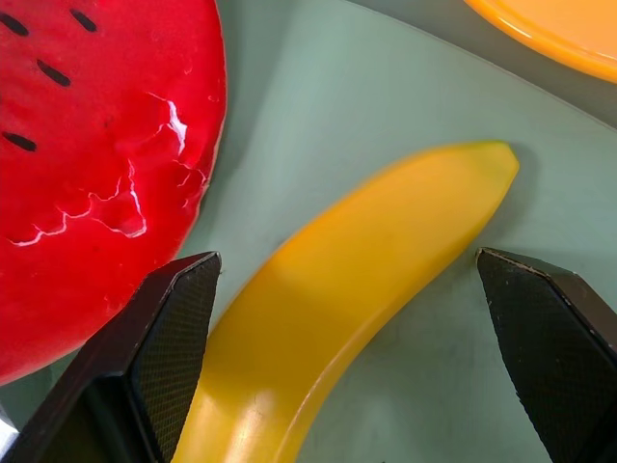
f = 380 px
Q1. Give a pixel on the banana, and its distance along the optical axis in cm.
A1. (x=337, y=289), 9.4 centimetres

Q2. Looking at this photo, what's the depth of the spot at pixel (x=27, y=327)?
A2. about 10.0 centimetres

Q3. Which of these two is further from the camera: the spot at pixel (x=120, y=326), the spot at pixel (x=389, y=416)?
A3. the spot at pixel (x=389, y=416)

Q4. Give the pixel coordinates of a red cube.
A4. not found

